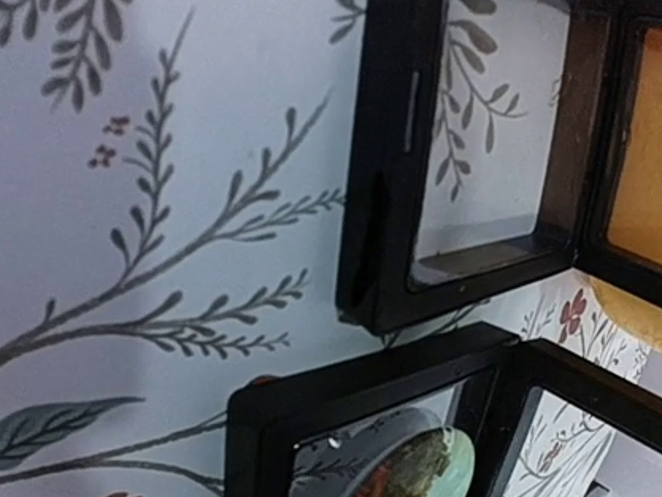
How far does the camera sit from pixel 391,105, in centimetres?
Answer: 7.3
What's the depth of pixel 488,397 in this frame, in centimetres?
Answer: 11.7
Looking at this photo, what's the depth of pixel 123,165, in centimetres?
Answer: 5.9
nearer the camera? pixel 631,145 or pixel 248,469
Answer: pixel 248,469
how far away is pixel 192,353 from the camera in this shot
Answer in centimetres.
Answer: 7.3
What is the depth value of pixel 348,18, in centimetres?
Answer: 7.2
